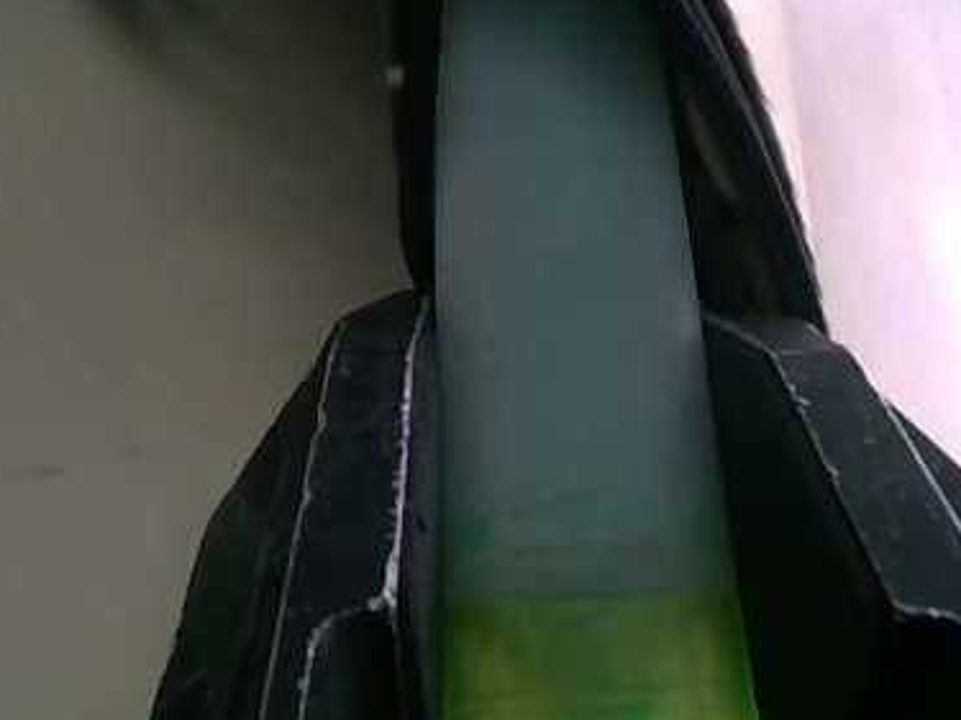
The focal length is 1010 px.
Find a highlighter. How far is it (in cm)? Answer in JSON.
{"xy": [559, 372], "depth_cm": 8.7}
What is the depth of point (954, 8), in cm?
37.4
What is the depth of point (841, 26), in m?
0.289
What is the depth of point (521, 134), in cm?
9.8
